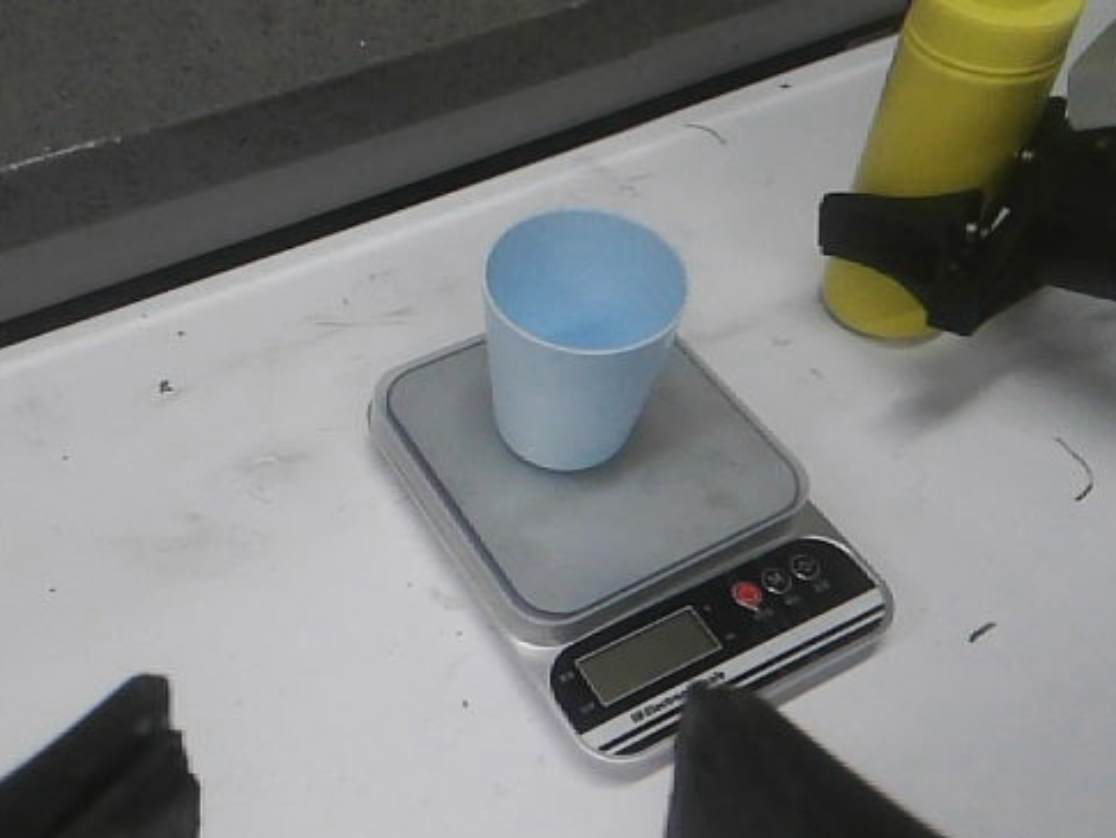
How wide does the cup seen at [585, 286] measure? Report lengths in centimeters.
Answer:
6.6 centimeters
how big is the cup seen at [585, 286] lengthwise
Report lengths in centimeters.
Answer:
9.9 centimeters
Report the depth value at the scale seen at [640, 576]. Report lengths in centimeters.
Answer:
43.2 centimeters
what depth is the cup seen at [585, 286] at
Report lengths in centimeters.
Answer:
43.9 centimeters
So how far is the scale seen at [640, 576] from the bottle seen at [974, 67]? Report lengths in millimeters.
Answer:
238 millimeters
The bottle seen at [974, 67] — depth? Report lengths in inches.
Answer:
17.5 inches
